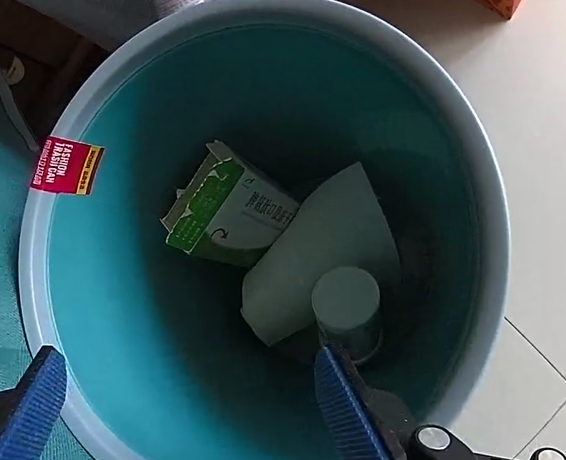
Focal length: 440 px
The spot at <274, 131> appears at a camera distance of 285 mm.
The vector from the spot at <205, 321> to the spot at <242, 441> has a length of 124 mm.
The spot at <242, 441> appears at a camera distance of 221 mm.
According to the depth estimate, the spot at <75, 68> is 599 mm from the camera.
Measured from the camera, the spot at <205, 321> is 329 mm away.
